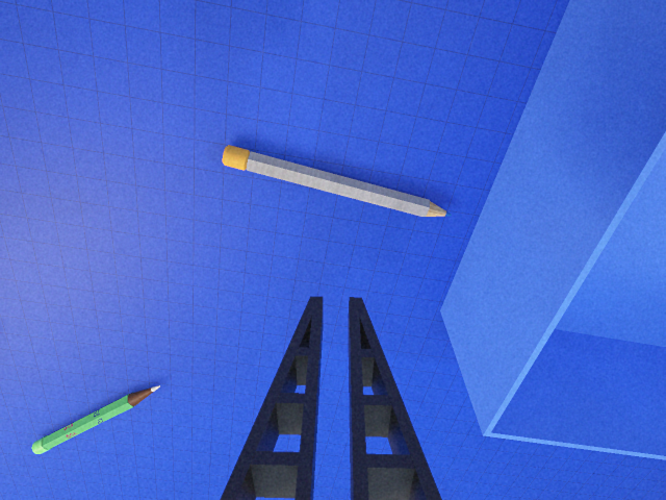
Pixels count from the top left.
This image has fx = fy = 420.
Of the spot at pixel 145,398 and the pencil at 330,182, the camera is closer to the pencil at 330,182.
Relative to the camera, the spot at pixel 42,200 sits at a depth of 7.5 inches.
Relative to the spot at pixel 34,208, the spot at pixel 330,374 is further back by 2.1 inches.
From the lens, the spot at pixel 68,390 is about 10.0 inches away.
The spot at pixel 327,220 sits 7.7 inches from the camera.
The distance from the pencil at 330,182 to the spot at pixel 42,200 is 5.2 inches.
